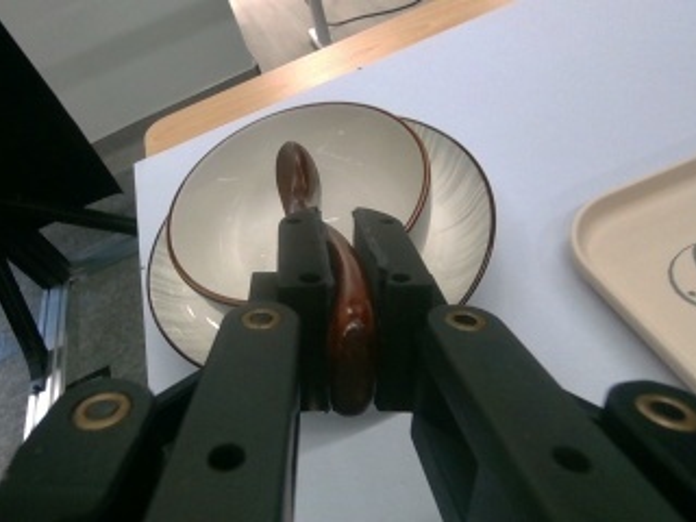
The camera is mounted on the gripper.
is the brown spoon at pixel 344,316 closer than 0.15 m to the camera
Return a boolean.
True
For point 573,390 and point 61,475, how much farther from the camera is the first?
0.147 m
How far away from the viewer does the bowl at pixel 225,207 sit?
0.227 m
How far back from the lens is point 205,349?
0.212 m
Can you see whether point 588,225 or point 53,370 is farther from the camera?
Point 53,370
Calculate the distance from the bowl at pixel 225,207 to the brown spoon at pixel 344,316.
0.156 m
